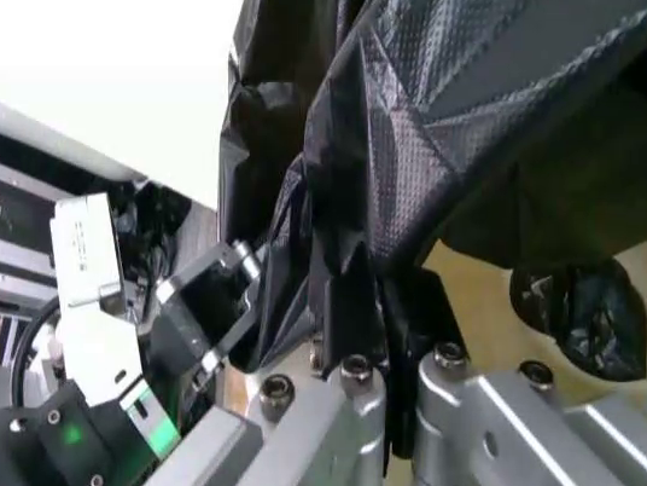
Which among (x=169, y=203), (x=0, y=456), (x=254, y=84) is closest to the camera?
(x=0, y=456)

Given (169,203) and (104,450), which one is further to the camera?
(169,203)

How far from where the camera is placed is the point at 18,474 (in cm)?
15.6

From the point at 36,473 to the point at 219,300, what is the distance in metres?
0.090

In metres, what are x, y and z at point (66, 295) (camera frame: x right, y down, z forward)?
(-0.124, 0.019, 0.189)

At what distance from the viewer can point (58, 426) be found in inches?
6.58

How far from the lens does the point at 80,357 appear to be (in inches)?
7.00

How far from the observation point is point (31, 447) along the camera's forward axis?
16.2cm

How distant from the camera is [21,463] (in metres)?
0.158

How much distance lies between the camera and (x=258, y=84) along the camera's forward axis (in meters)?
0.216

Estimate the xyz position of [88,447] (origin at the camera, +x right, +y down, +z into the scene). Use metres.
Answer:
(-0.101, 0.066, 0.167)

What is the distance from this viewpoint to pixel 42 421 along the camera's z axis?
16.9cm

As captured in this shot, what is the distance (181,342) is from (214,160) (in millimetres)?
673

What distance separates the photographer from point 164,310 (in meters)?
0.177

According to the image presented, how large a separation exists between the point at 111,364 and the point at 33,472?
41 millimetres

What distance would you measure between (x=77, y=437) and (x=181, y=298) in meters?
0.061

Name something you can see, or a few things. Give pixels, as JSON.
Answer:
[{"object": "loose black wad", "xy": [586, 311]}, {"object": "bag", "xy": [433, 125]}]
